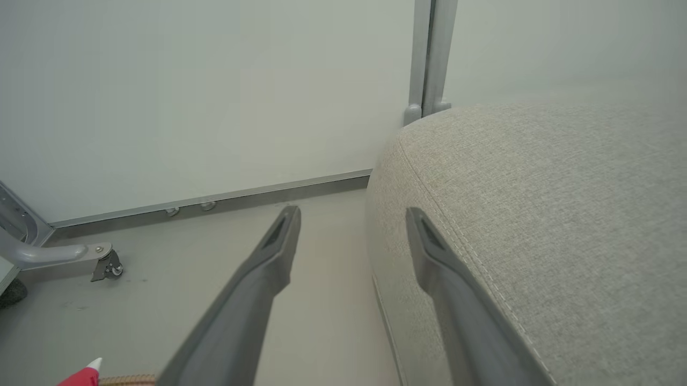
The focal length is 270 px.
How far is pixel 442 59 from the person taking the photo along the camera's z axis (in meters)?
0.538

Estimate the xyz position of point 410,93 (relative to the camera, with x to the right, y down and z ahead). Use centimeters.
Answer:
(14.8, -21.9, 57.5)

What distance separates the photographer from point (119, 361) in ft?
1.515

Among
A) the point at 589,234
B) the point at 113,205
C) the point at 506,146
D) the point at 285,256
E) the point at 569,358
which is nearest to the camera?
the point at 285,256

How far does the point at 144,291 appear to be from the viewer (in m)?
0.569

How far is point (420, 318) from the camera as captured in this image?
0.214 meters

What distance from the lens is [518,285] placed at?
16.1 cm

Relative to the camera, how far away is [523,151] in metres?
0.227

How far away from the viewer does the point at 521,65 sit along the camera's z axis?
1.845 ft

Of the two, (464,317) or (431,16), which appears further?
(431,16)

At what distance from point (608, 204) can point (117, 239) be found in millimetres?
956

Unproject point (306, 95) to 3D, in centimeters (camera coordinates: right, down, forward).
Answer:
(-7.7, -20.4, 54.6)

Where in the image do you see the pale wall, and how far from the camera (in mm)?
(214, 80), 502 mm

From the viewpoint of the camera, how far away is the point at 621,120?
23.4cm

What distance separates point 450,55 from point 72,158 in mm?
839

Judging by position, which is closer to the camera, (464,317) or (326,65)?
(464,317)

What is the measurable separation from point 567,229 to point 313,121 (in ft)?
1.646

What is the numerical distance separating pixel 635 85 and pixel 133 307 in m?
0.917
